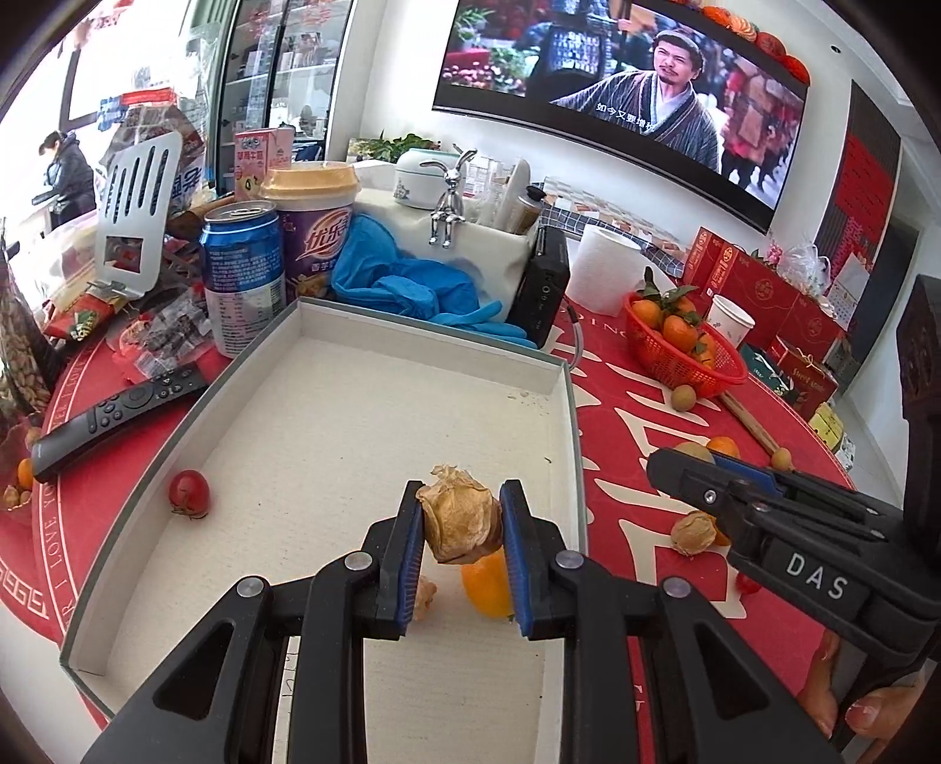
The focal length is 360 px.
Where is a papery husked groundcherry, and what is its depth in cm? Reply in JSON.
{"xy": [459, 520], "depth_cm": 10.2}
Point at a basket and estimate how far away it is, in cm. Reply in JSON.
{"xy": [679, 359], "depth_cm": 29.6}
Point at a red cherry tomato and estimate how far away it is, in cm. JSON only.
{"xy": [190, 492], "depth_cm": 13.9}
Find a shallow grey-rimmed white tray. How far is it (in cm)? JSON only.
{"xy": [330, 412], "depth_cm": 22.0}
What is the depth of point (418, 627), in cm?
13.8
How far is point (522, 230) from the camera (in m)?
0.270
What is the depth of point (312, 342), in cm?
26.6
